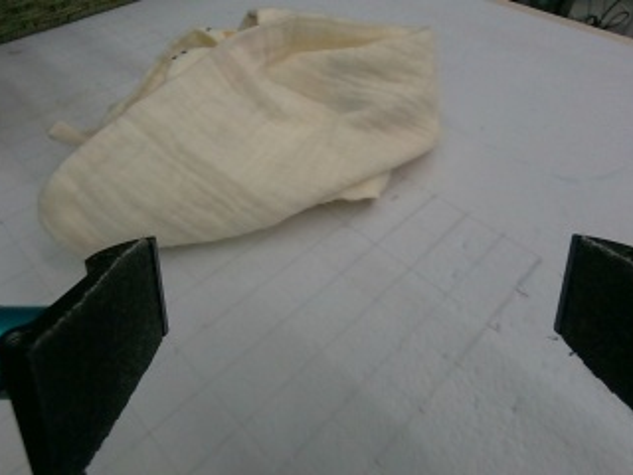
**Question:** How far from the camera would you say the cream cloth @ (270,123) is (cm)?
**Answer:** 20.5

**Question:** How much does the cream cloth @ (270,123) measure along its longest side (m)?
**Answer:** 0.184

